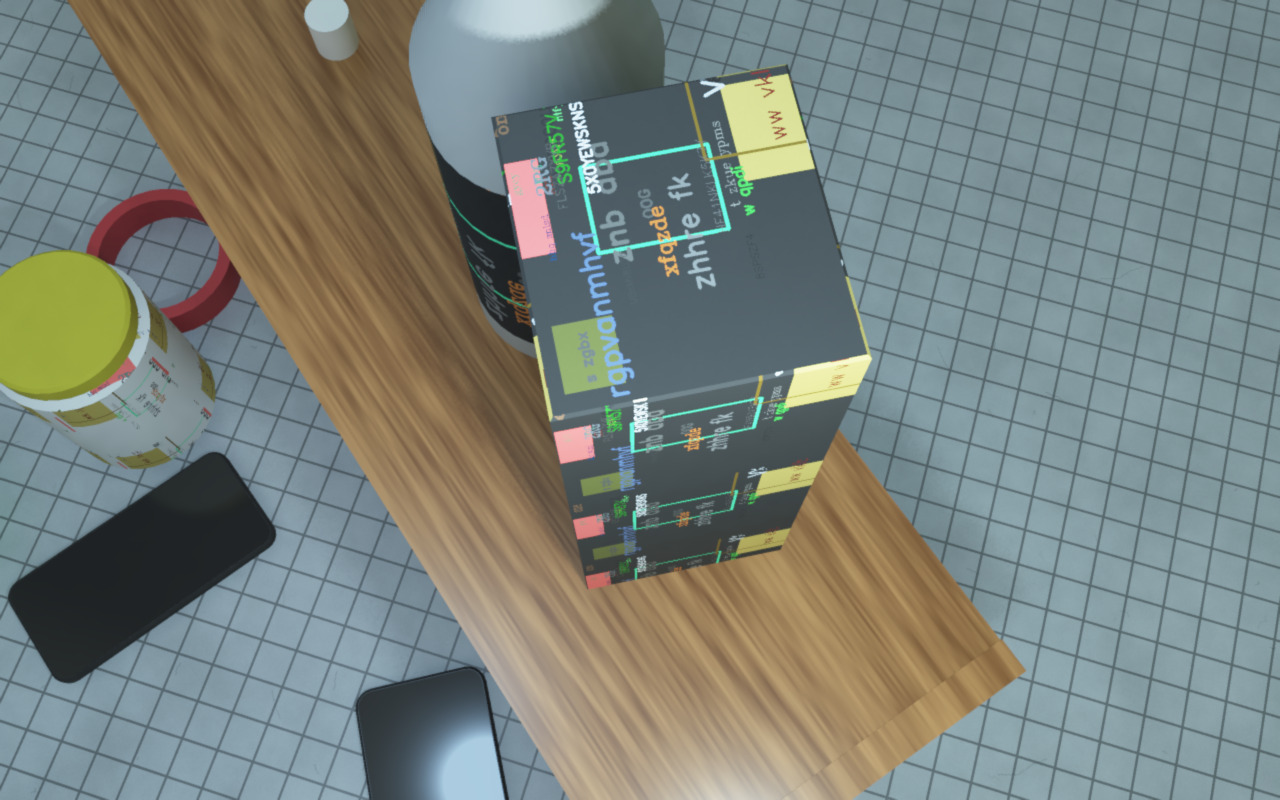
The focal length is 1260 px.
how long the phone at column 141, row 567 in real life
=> 0.147 metres
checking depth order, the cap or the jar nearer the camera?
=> the cap
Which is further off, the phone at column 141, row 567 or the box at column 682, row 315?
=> the phone
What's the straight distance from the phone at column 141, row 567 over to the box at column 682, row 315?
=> 0.579 metres
